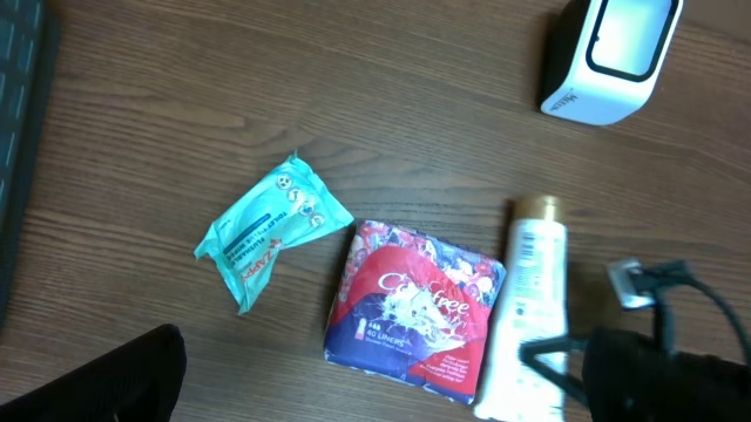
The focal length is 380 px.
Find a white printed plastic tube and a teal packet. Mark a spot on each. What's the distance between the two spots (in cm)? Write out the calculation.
White printed plastic tube: pixel (518, 397), depth: about 33.0 cm
Teal packet: pixel (288, 211), depth: about 33.0 cm
Difference across the image: about 25.8 cm
Depth difference = 33.0 - 33.0 = 0.0 cm
Total distance = sqrt(difference across the image^2 + depth difference^2) = sqrt(25.8^2 + 0.0^2) = 25.8 cm
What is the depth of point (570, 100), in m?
0.375
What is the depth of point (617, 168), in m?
0.418
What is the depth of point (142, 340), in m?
0.082
